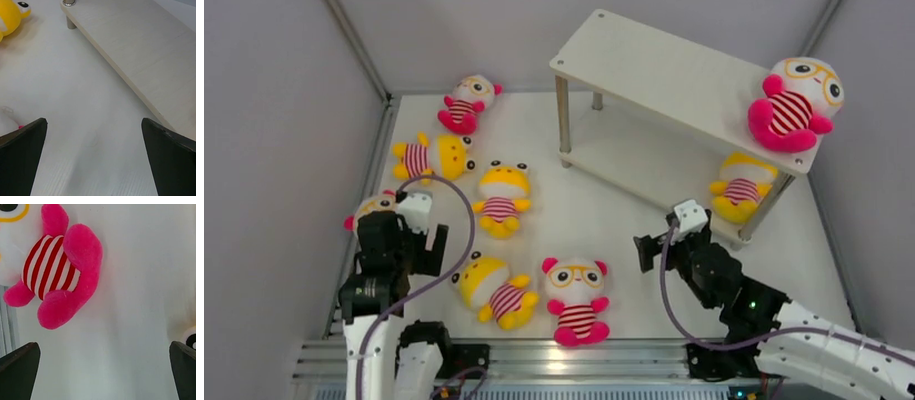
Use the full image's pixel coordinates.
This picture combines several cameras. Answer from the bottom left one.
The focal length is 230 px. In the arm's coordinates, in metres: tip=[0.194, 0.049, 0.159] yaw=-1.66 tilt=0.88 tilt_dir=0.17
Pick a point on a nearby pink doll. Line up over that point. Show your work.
Nearby pink doll: at (52, 266)
Going straight down, the gripper lands at: (139, 330)
Offset right in the image ~ -0.082 m
Offset up in the image ~ 0.073 m
Image right, in the arm's axes = (cos(yaw), sin(yaw)) = (cos(-1.66), sin(-1.66)) = (-0.089, -0.996)
Image up, in the arm's axes = (-sin(yaw), cos(yaw)) = (0.996, -0.089)
Move = offset right * image right + offset up * image up = -0.082 * (-0.089, -0.996) + 0.073 * (0.996, -0.089) = (0.080, 0.075) m
Goal = tip + move = (0.194, 0.049) + (0.080, 0.075) = (0.274, 0.124) m
Distance to move = sqrt(0.080**2 + 0.075**2) = 0.110 m
Lined up before moving (within 0.02 m)? 0.110 >= 0.02, so no
